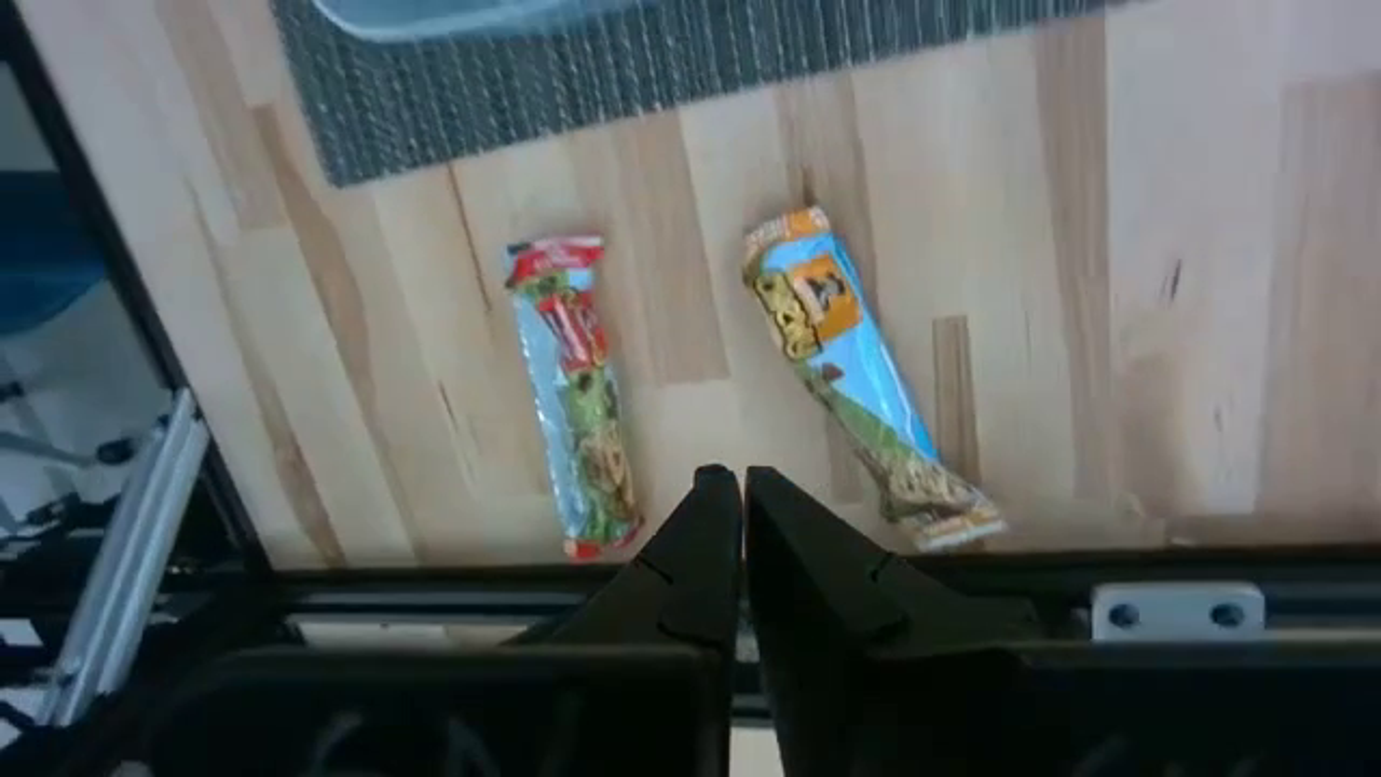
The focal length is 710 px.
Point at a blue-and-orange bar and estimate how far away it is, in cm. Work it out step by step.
Position in the image: (868, 378)
Edges: (767, 221), (958, 547)
Size in the image = √((958 − 767)² + (547 − 221)²) = 378 px
Actual size ≈ 13.6 cm
Depth = focal length × actual size ÷ size in the image = 710 × 13.6 ÷ 378 = 25.5 cm
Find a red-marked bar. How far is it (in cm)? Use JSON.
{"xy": [575, 389], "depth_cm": 26.3}
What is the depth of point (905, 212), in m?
0.235
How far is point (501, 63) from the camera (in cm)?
25.1
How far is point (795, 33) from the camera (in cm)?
22.4
